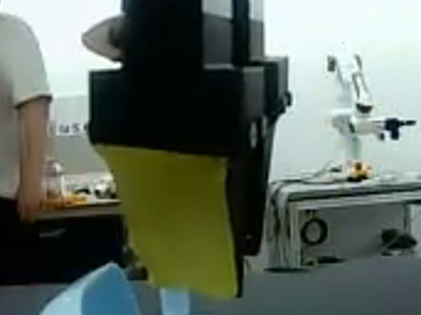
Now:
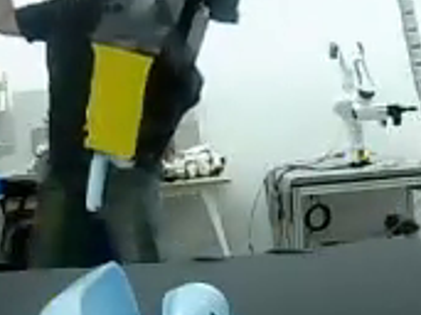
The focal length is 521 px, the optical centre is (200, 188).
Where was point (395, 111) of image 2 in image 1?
[393, 126]
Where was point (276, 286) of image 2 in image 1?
[275, 299]
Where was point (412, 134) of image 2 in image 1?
[410, 148]
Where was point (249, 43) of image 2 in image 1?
hidden
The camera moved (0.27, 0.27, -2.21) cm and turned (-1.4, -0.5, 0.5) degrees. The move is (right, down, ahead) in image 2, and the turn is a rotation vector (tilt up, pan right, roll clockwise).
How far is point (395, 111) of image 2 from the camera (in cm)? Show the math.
Same point in image 1: (393, 126)
Lens distortion: too large to triangulate
Depth by eye ≈ 251.4 cm
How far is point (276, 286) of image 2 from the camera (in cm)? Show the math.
Same point in image 1: (275, 299)
Lens distortion: small
With the camera's turn undone = (275, 299) rotated by (1.4, 0.5, -0.5) degrees = (280, 285)
Parallax in x = 280 - 276 = 4 px, too small to triangulate
Depth by eye ≈ 56.1 cm
